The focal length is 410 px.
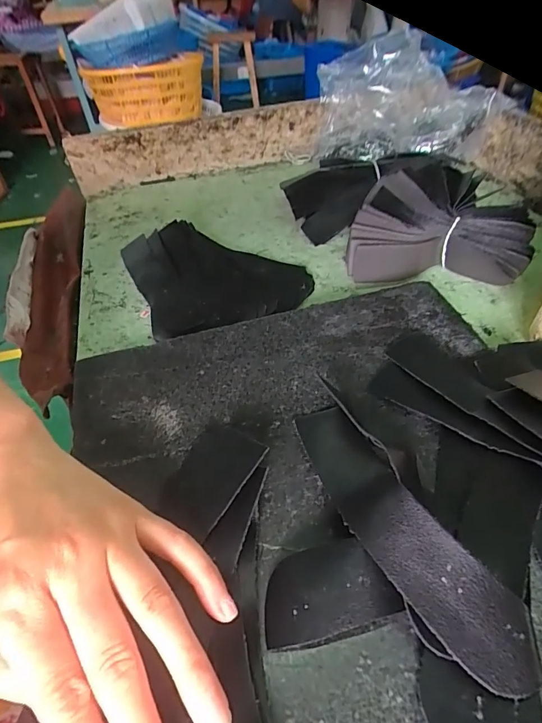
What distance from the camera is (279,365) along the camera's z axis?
30.4 centimetres

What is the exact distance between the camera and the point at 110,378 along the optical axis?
1.000ft

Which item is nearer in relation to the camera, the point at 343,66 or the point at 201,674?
the point at 201,674

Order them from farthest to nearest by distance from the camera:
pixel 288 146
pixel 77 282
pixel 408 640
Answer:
pixel 288 146, pixel 77 282, pixel 408 640

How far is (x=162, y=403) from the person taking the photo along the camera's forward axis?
0.285 meters

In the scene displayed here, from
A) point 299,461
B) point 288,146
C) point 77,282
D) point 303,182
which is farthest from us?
point 288,146

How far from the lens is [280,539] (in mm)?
219

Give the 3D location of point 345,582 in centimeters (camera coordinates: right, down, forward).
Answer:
(3.4, 10.1, 19.0)

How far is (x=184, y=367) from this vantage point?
307mm

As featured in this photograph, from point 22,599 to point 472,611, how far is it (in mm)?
181

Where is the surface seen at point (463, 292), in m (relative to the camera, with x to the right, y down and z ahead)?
(0.181, -0.065, 0.391)

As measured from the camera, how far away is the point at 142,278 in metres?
0.415

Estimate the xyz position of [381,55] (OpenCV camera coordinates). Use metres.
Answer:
(0.156, -0.429, 0.583)

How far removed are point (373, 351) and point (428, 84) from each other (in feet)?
1.659

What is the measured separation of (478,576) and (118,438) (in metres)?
0.213

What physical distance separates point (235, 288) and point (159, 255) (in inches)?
3.90

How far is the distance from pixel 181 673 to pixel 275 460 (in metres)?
0.114

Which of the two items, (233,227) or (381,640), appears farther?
(233,227)

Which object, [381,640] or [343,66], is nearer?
[381,640]

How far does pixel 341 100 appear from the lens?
59.8cm

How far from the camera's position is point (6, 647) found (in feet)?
0.515

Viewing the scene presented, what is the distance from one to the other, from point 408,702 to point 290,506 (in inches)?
3.78

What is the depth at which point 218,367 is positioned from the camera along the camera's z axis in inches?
12.05
